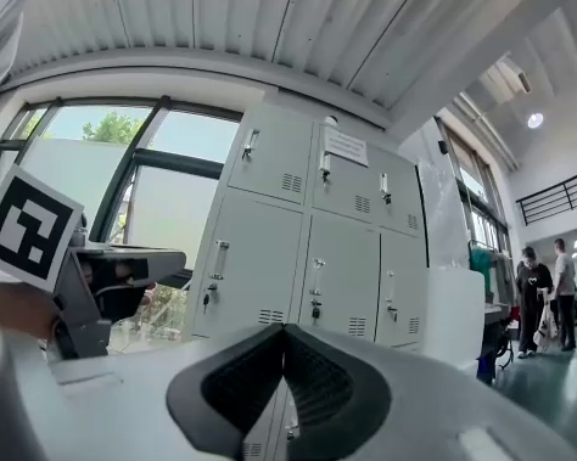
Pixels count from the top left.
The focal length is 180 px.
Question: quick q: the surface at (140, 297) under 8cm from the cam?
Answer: no

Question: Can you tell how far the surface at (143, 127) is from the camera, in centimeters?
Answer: 118cm

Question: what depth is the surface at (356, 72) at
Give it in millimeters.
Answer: 1262mm

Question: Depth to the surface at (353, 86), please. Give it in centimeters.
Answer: 140cm

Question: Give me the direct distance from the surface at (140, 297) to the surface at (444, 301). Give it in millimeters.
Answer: 1007mm

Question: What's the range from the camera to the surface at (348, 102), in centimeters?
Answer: 140cm

